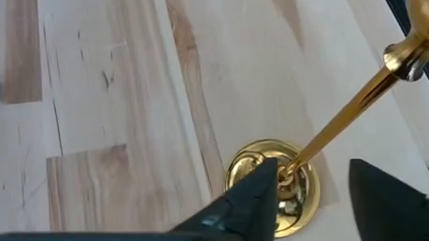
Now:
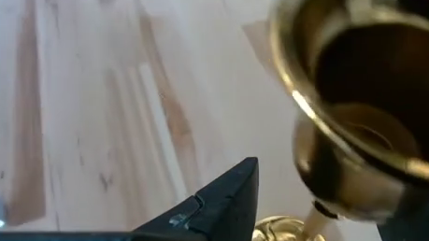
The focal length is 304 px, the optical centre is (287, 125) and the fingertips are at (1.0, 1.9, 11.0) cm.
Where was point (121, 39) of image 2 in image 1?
out of view
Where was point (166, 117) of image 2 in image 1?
[173, 29]
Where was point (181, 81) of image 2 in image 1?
out of view
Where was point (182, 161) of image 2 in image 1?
[186, 74]
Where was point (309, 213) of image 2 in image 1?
[307, 145]
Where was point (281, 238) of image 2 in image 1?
[270, 156]
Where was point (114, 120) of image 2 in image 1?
[118, 22]
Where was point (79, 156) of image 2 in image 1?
[80, 50]
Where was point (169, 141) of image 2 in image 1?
[174, 52]
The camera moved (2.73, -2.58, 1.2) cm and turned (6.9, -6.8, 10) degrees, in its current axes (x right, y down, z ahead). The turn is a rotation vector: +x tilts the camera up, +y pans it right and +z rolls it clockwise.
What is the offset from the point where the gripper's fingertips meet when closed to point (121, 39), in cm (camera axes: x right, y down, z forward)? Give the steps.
Same point in image 1: out of view, so can't triangulate
Estimated depth ≈ 28.9 cm
Right of the camera ≈ -16.0 cm
Down from the camera ≈ -8.2 cm
From the fingertips = (right, down, depth) − fingertips = (-16.0, -8.2, 28.9) − (1.0, 1.9, 11.0) = (-17.0, -10.1, 17.9) cm
Between the fingers? no
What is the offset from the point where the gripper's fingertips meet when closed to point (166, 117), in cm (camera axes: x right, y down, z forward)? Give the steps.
Same point in image 1: (173, 29)
Lens distortion: small
Without the rotation = (173, 29) rotated by (-6.9, 6.8, -10) degrees = (204, 87)
Parallax in x = 204 − 166 = 38 px
Pixels from centre = 204 − 287 = -83 px
Depth = (focal length × move right − pixels from centre × move ahead) / parallax = (304 × 2.73 − (-83) × 1.2) / 38 = (829.92 − (-99.6)) / 38 = 929.52 / 38 = 24.5 cm
Right of the camera = (x − centre x) × depth / focal length = (166 − 287) × 24.5 / 304 = -9.8 cm
Down from the camera = (y − centre y) × depth / focal length = (117 − 125) × 24.5 / 304 = -0.6 cm
From the fingertips = (right, down, depth) − fingertips = (-9.8, -0.6, 24.5) − (1.0, 1.9, 11.0) = (-10.8, -2.5, 13.5) cm
Between the fingers? no
